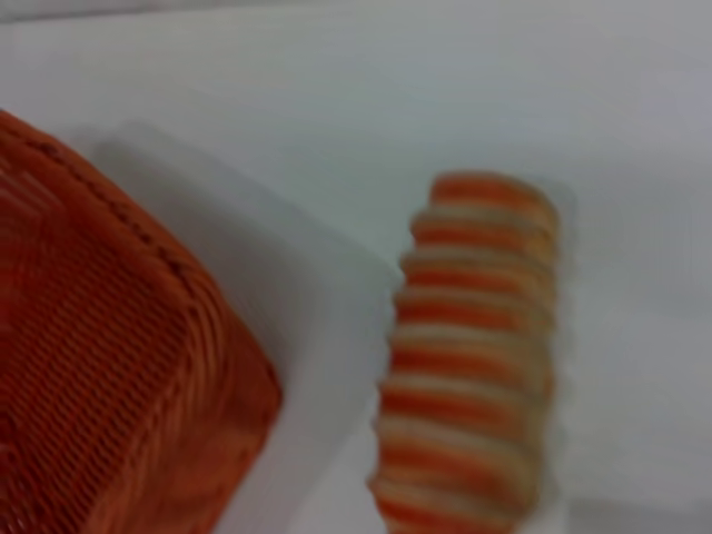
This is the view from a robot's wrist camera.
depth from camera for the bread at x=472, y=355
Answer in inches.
9.2 inches

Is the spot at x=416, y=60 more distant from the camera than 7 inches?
Yes

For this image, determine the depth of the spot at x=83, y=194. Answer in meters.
0.309 meters

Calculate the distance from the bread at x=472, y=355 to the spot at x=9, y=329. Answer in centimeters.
32.5 centimeters

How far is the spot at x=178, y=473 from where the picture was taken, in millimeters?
240 millimeters

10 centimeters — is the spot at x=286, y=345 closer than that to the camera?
No

